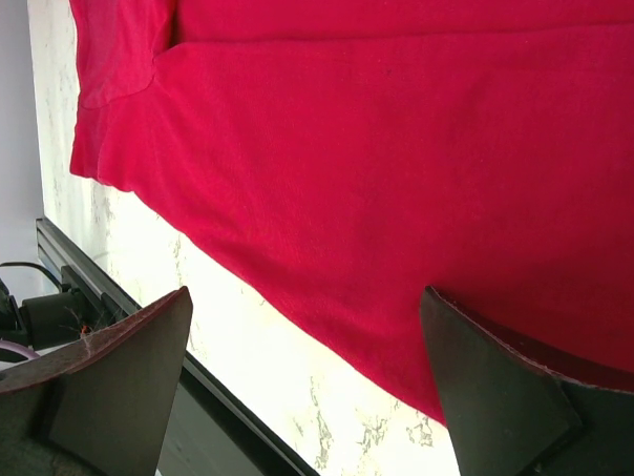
<question>Looking at this photo, is the surface at (x=25, y=473) farther from the camera than the surface at (x=195, y=310)? (yes/no)</question>
<answer>no</answer>
<question>Can you tell how far the surface at (x=19, y=25) is from the camera in metres?</question>
<answer>0.617</answer>
<question>Which lies at a shorter distance from the camera: the surface at (x=23, y=443) or the surface at (x=191, y=157)?</question>
<answer>surface at (x=23, y=443)</answer>
<question>The surface at (x=610, y=201) vs the surface at (x=523, y=384), which is nearer the lens?</question>
<answer>surface at (x=523, y=384)</answer>
<question>What is the direct line distance between the surface at (x=610, y=201) and the surface at (x=19, y=25) in metres?</question>
<answer>0.800</answer>
<question>Can you estimate how far the surface at (x=191, y=157) is from the surface at (x=25, y=473) in metres?</question>
<answer>0.224</answer>
